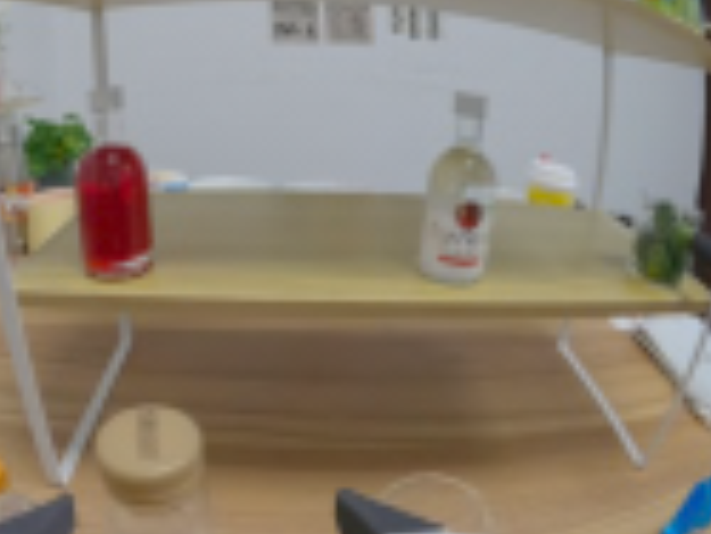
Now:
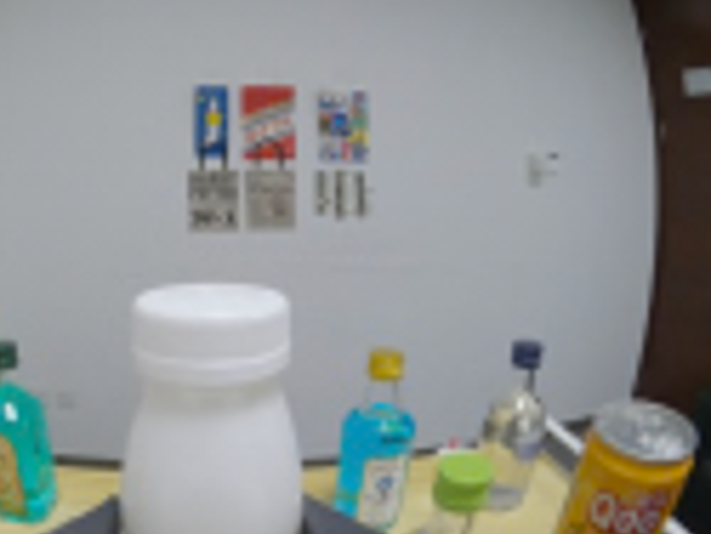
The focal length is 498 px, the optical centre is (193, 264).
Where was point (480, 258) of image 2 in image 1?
[545, 95]
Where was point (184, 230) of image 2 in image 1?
[268, 40]
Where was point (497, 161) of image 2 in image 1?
hidden
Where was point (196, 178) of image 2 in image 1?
out of view
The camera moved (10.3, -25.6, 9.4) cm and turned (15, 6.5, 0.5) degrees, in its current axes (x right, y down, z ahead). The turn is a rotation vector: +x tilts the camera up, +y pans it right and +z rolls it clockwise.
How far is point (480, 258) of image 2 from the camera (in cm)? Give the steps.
Match in image 1: (545, 95)
Lens distortion: too large to triangulate
Depth by eye ~ 191.3 cm
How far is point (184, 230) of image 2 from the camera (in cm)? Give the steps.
Match in image 1: (268, 40)
Lens distortion: too large to triangulate
Depth by eye ~ 193.4 cm
